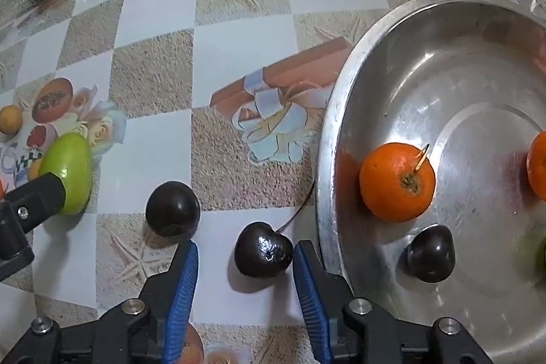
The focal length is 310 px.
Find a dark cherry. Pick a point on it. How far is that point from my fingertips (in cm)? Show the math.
Where the fingertips would meet: pixel (244, 255), depth ≈ 12.9 cm
Dark cherry: pixel (261, 249), depth ≈ 13.5 cm
Forward = object depth - fingertip depth = 13.5 - 12.9 = 0.6 cm
Right of the fingertips ≈ 0.8 cm
Down from the fingertips ≈ -0.1 cm
Straight-line distance = √(forward² + right² + down²) = √(0.6² + 0.8² + (-0.1)²) = 1.0 cm
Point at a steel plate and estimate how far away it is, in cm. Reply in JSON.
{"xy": [495, 51], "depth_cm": 13.6}
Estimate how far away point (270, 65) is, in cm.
17.4
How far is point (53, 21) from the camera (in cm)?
24.4
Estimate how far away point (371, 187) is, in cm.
12.4
